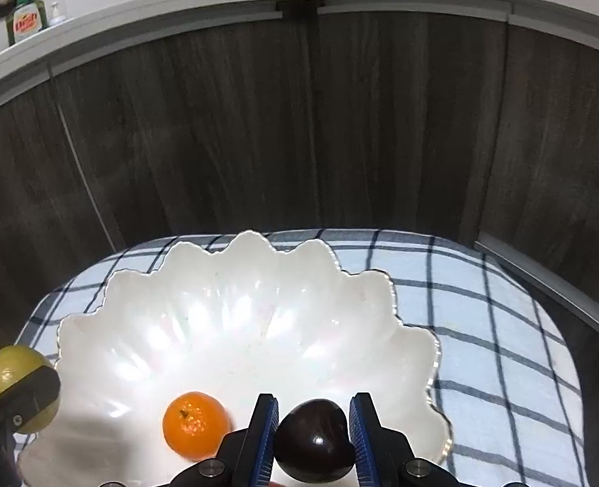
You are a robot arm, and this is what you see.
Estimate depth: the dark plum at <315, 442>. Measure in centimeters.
Around 9.5 cm.
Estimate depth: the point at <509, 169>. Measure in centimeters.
Around 38.3 cm.
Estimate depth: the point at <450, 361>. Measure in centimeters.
Around 24.1 cm.
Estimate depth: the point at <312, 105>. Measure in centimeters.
Around 65.3 cm.
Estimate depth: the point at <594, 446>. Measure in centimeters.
Around 34.4 cm.
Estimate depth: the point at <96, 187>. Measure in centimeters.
Around 47.0 cm.
